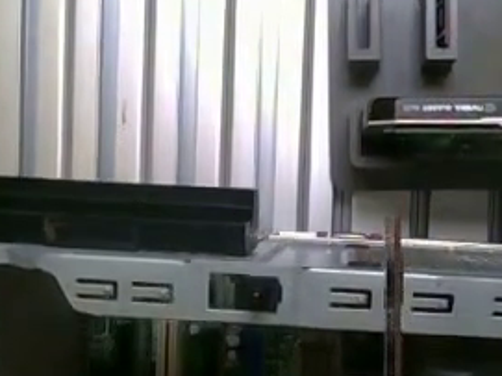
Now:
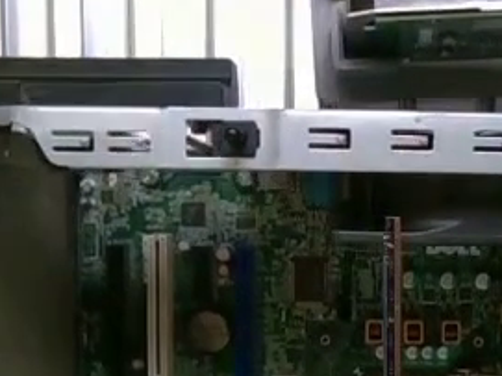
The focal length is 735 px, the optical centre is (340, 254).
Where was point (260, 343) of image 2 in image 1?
out of view
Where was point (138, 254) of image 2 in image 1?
[147, 333]
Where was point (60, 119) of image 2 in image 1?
[84, 267]
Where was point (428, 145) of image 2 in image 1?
[448, 308]
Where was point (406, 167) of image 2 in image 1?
[425, 329]
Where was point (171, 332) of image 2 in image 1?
out of view
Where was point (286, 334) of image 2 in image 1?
out of view
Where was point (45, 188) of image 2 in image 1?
hidden
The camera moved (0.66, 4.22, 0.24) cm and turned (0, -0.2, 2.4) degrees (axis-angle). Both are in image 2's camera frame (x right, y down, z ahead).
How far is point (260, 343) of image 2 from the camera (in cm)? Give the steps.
Match in image 1: out of view, so can't triangulate
Estimated depth: about 35.6 cm
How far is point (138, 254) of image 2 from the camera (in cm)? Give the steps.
Match in image 1: (147, 333)
Lens distortion: small
Corrected for the turn = (147, 333) rotated by (0, 0.2, -2.4) degrees = (153, 341)
Parallax in y = 341 - 254 = 87 px
Pixels from centre = 341 - 254 = 87 px
Depth = (focal length * move down - pixels from centre * move ahead) / parallax = (735 * 4.22 - 87 * 0.24) / 87 = (3101.7 - 20.88) / 87 = 3080.82 / 87 = 35.4 cm
